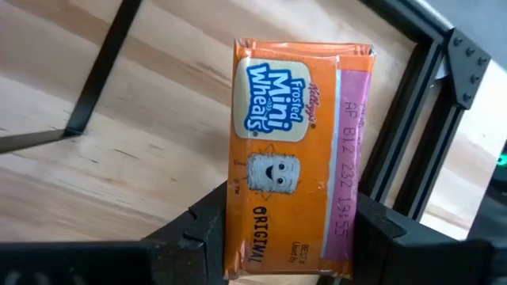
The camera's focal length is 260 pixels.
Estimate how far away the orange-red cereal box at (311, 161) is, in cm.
7.3
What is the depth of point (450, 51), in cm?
24.7
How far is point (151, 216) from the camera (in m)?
0.200
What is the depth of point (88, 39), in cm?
17.5
